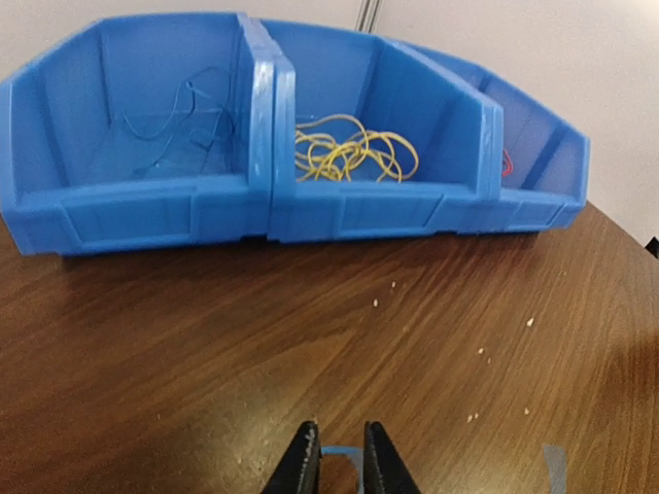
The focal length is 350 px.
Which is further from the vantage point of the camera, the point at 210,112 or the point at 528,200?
the point at 210,112

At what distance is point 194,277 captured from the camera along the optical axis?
19.6 cm

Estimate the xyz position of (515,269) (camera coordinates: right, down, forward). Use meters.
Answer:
(0.154, 0.010, 0.274)

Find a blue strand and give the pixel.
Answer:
(340,451)

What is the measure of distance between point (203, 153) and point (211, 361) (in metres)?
0.193

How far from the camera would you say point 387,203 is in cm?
20.7

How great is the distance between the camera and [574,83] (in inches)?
17.10

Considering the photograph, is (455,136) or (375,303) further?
(455,136)

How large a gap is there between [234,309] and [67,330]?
99 millimetres

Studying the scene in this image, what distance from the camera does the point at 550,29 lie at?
0.417 metres

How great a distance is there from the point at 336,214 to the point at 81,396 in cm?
17.1

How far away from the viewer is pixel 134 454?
4.68 inches

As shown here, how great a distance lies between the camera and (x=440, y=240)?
0.902 ft

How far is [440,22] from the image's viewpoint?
1.781 ft

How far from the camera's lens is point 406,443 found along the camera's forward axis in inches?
6.05

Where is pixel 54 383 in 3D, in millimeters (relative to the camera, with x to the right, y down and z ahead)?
(-143, 63, 126)

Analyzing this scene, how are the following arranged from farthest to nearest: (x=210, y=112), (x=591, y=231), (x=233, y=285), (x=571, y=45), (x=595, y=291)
(x=571, y=45), (x=591, y=231), (x=210, y=112), (x=595, y=291), (x=233, y=285)

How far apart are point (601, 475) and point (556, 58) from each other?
1.924 feet
